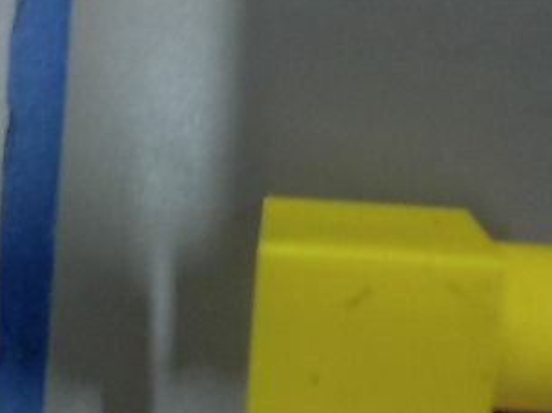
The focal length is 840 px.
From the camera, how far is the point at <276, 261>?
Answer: 0.125m
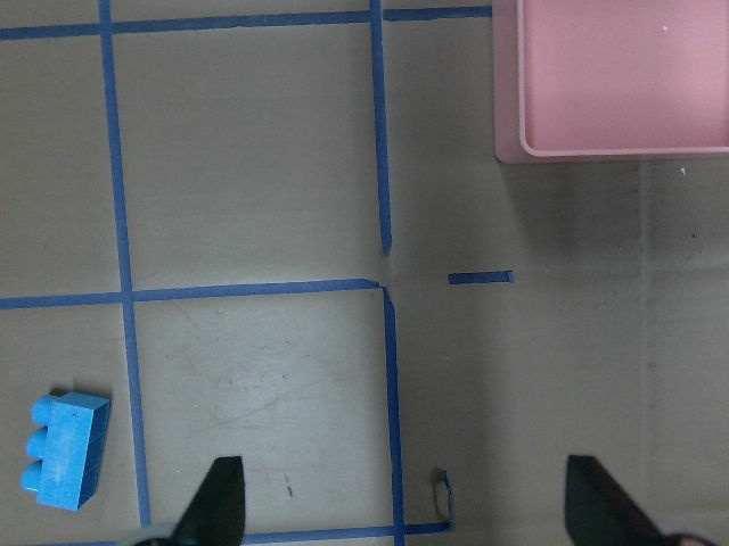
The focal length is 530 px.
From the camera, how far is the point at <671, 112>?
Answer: 0.481m
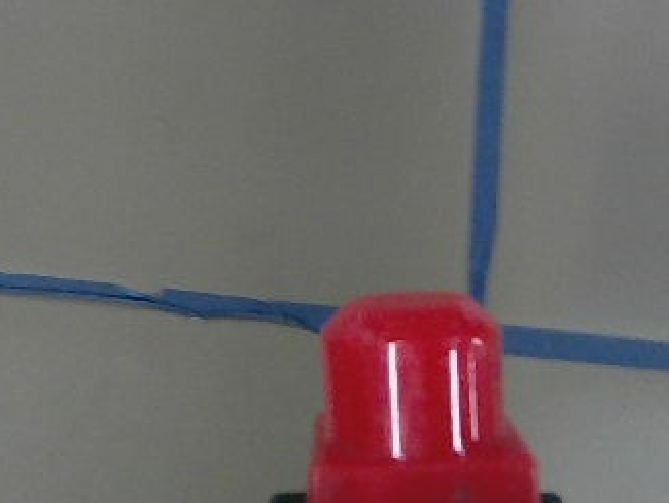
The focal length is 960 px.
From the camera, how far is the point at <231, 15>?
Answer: 0.314m
